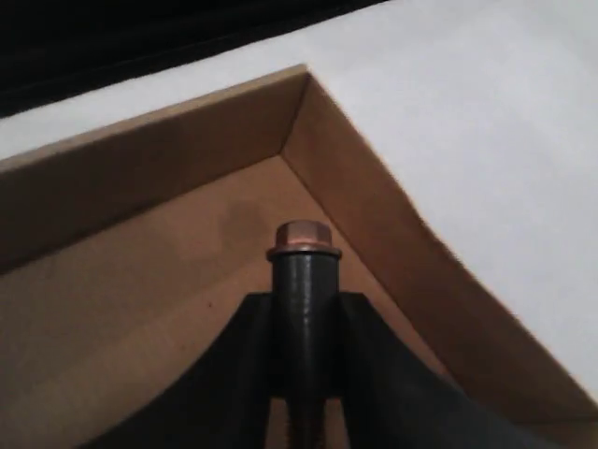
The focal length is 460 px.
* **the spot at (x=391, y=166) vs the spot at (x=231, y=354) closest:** the spot at (x=231, y=354)
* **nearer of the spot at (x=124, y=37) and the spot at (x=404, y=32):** the spot at (x=124, y=37)
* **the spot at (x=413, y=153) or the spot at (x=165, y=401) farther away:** the spot at (x=413, y=153)
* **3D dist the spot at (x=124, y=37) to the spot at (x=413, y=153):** 6 in
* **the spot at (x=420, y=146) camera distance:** 10 in
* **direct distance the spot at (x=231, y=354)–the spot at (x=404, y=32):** 10 in
